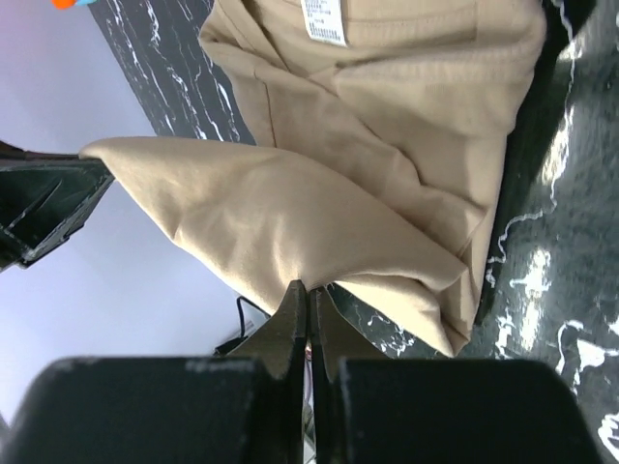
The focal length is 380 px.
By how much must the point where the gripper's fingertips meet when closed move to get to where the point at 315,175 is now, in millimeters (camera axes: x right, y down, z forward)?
(3, -51, 49)

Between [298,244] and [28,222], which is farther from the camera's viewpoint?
[28,222]

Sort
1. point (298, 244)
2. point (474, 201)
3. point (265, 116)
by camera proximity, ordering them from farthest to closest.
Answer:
point (265, 116) → point (474, 201) → point (298, 244)

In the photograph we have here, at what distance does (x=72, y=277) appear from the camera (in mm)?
716

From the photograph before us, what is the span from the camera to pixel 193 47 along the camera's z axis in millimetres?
358

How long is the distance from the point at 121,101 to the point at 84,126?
0.074 metres

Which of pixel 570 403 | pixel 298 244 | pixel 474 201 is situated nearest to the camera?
pixel 570 403

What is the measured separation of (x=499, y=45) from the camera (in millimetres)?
138

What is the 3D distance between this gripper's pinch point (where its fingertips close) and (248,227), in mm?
55

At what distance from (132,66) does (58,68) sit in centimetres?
14.1

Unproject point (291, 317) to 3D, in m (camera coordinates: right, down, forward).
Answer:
(-0.006, 0.022, 0.101)

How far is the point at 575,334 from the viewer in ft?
0.664

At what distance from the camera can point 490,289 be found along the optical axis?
0.768 ft

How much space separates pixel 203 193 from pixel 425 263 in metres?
0.127

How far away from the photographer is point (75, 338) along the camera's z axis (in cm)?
76.2

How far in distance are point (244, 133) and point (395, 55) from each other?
0.229 m

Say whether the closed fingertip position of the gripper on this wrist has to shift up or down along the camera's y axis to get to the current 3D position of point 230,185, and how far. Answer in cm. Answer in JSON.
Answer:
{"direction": "up", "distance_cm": 4.7}

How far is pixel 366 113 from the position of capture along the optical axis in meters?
0.213

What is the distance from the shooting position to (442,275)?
0.669 feet

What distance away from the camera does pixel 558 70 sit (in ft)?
0.451

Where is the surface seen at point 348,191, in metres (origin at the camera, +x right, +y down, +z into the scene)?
(0.018, -0.023, 0.197)

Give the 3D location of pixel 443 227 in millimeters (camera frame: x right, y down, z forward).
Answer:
(72, -5, 210)

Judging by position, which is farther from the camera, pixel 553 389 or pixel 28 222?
pixel 28 222

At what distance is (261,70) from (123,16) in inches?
12.60

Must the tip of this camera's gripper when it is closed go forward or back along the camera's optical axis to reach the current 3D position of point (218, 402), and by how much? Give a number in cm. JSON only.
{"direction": "back", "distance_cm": 11.8}

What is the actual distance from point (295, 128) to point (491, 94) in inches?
5.57
